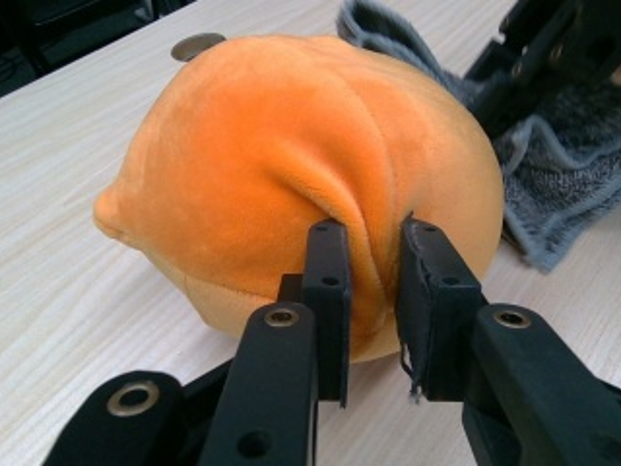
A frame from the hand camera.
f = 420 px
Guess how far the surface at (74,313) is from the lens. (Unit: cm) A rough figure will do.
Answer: about 21 centimeters
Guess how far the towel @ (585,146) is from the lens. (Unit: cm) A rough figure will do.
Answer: about 19 centimeters
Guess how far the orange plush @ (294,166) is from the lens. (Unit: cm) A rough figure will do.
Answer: about 10 centimeters
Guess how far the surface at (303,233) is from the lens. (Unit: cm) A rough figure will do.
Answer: about 11 centimeters
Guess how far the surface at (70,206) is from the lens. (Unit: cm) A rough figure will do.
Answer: about 26 centimeters
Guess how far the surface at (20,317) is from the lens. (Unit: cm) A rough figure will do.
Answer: about 22 centimeters
